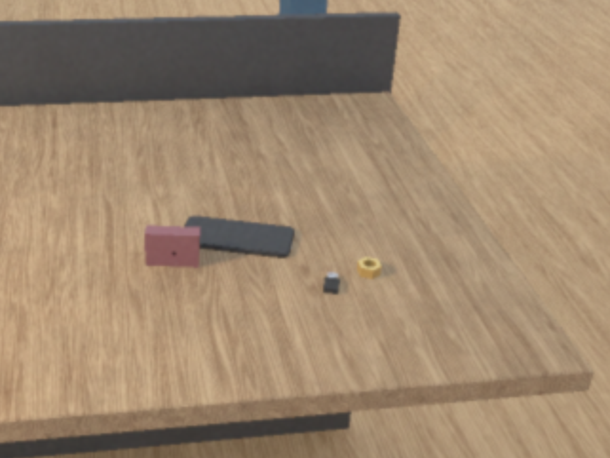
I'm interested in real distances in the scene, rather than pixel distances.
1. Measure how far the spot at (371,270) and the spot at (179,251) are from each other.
23.1 cm
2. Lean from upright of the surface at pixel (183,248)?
1°
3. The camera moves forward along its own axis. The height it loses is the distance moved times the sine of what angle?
31°
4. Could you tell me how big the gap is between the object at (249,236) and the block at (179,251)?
2.0 cm
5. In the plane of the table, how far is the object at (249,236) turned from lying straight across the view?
7°
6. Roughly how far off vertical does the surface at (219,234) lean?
90°
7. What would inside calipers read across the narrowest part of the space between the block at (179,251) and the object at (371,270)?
19.3 cm
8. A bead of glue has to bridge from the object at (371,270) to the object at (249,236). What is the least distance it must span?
8.6 cm
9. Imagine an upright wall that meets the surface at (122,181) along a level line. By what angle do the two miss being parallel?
90°
